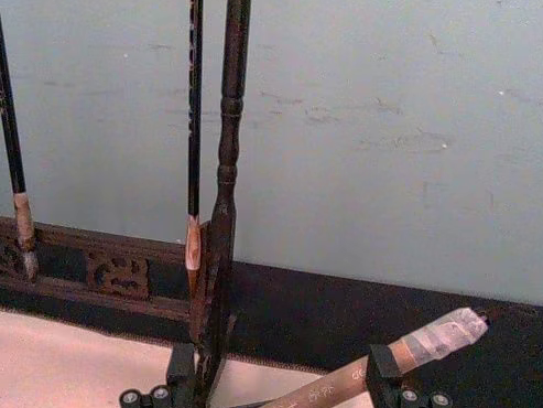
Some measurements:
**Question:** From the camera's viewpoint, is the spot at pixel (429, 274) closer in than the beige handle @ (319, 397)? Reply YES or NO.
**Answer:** NO.

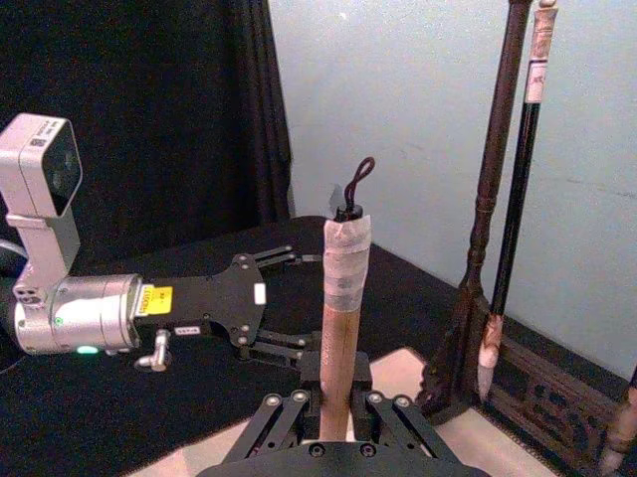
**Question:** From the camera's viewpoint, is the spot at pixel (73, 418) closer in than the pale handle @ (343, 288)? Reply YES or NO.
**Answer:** NO.

